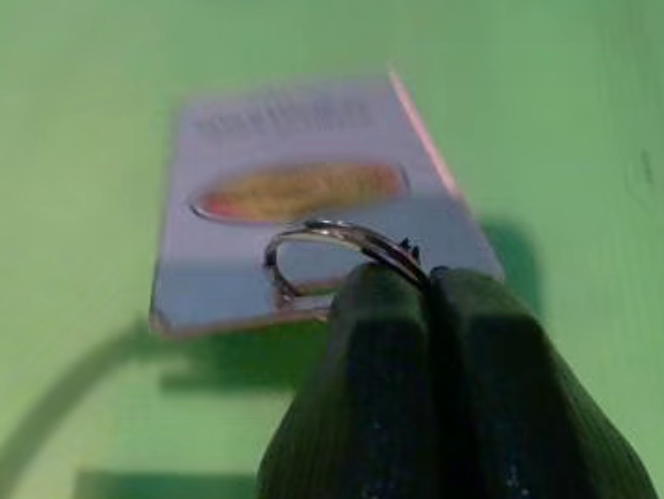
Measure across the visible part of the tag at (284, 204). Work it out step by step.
Real size ≈ 5.5 cm
Opposite edges: (165, 223), (451, 179)
Size in pixels = sqrt((451 - 165)^2 + (223 - 179)^2) = 289 px
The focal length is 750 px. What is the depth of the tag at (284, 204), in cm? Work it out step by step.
Depth = focal length * real size / size in pixels = 750 * 5.5 / 289 = 14.3 cm
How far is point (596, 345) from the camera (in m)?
0.138
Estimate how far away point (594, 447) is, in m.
0.065
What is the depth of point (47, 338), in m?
0.135
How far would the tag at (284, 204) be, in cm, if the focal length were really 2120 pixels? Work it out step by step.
Depth = focal length * real size / size in pixels = 2120 * 5.5 / 289 = 40.3 cm
